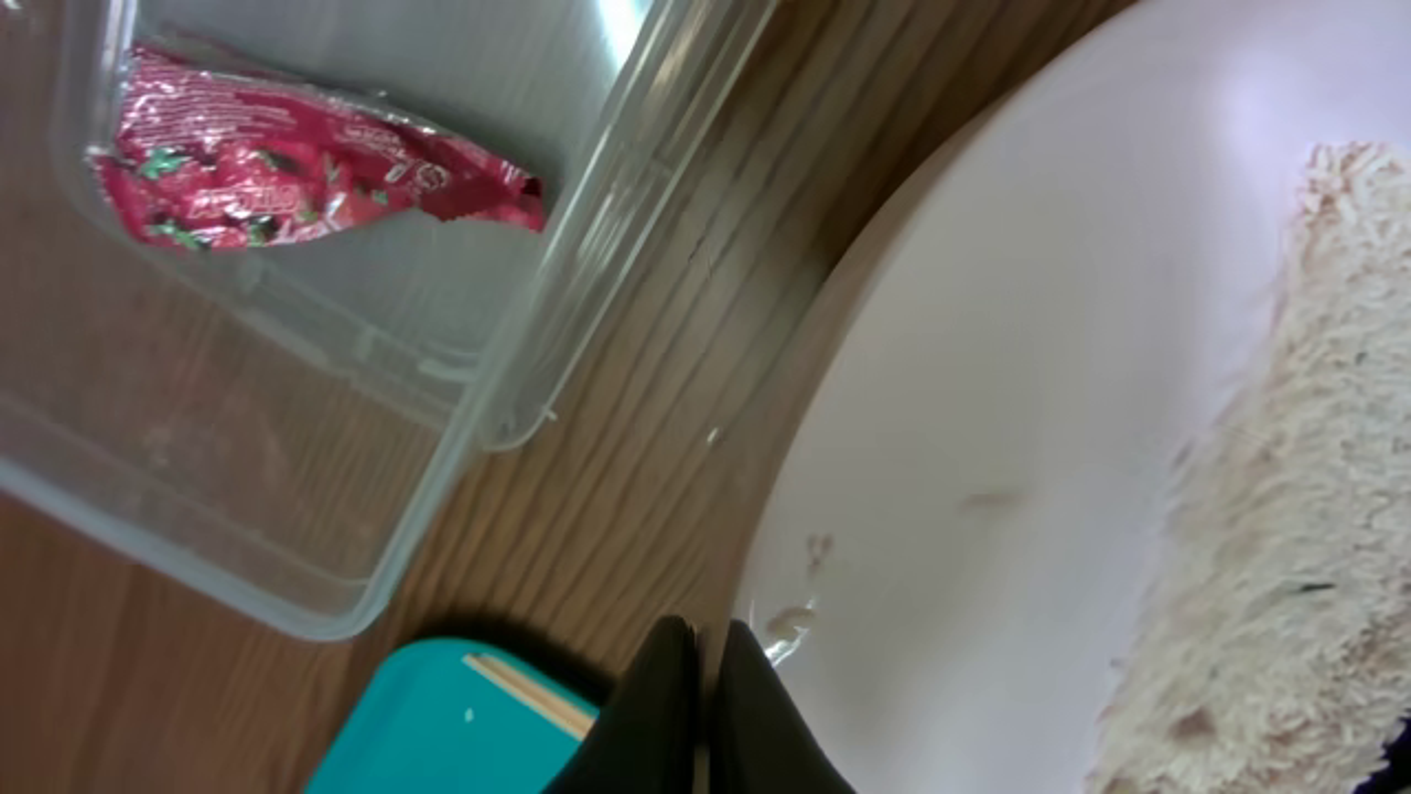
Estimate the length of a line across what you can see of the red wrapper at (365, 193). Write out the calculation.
Physical size ≈ 12.2 cm
Endpoints: (118, 139), (536, 231)
Size in pixels = √((536 − 118)² + (231 − 139)²) = 428 px
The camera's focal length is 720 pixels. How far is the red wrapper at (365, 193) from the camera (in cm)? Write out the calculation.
Depth = focal length × physical size / size in pixels = 720 × 12.2 / 428 = 20.5 cm
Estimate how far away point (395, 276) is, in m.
0.24
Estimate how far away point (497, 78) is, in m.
0.22
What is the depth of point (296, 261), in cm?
24.7
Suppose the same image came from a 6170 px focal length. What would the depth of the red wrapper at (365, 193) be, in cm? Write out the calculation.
Depth = focal length × physical size / size in pixels = 6170 × 12.2 / 428 = 175.9 cm
